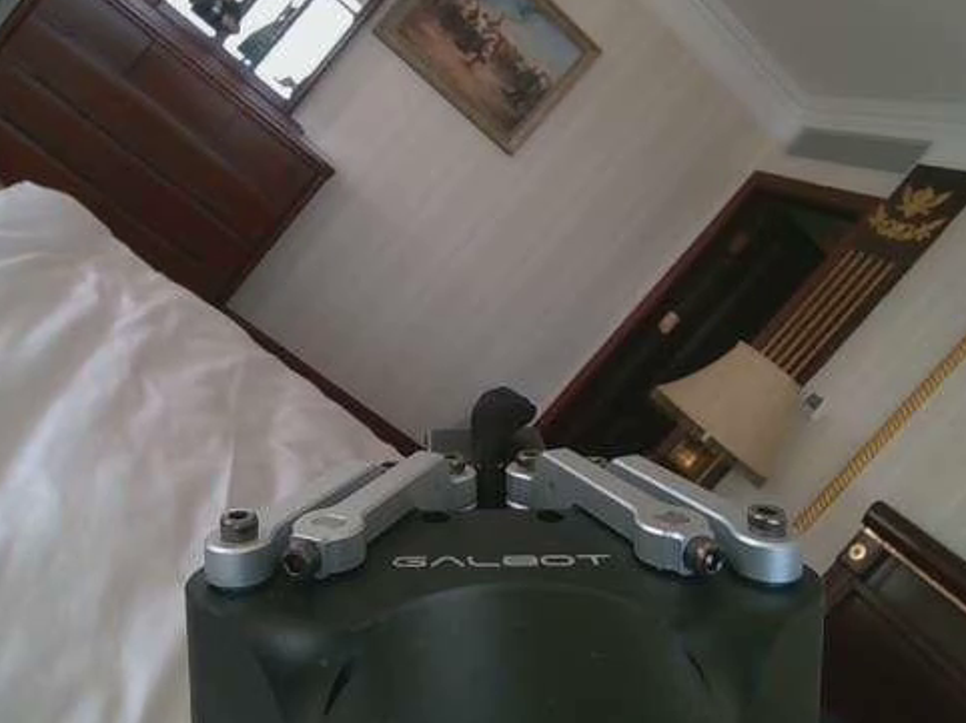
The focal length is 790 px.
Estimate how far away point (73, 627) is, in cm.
59.5
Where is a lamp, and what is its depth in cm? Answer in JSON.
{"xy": [750, 407], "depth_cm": 234.1}
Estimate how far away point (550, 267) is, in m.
3.544
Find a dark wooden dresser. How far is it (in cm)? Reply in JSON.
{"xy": [121, 121], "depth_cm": 262.7}
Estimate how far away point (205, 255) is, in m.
2.786
